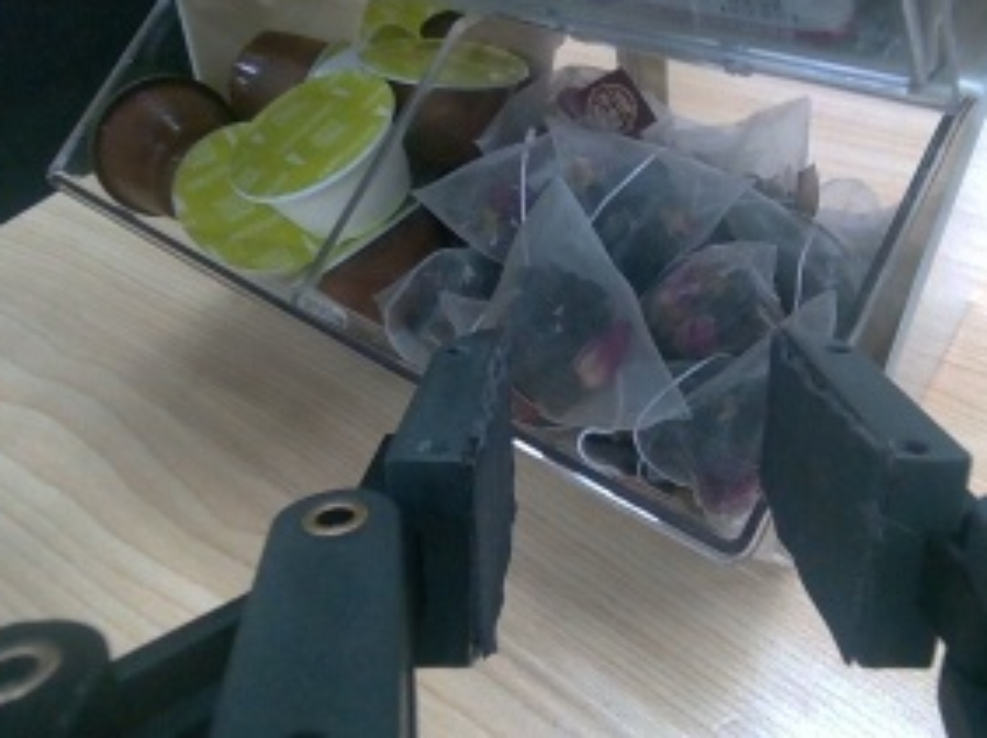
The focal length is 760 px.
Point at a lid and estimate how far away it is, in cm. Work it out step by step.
Location: (313, 138)
Endpoints: (234, 186), (386, 85)
Size in pixels = √((386 − 234)² + (186 − 85)²) = 182 px
True size ≈ 5.2 cm
Depth = focal length × true size / size in pixels = 760 × 5.2 / 182 = 21.7 cm
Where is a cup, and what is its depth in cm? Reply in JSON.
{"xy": [166, 110], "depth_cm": 25.9}
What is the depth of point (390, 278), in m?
0.22
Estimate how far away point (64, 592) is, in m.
0.23
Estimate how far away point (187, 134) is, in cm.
25.7
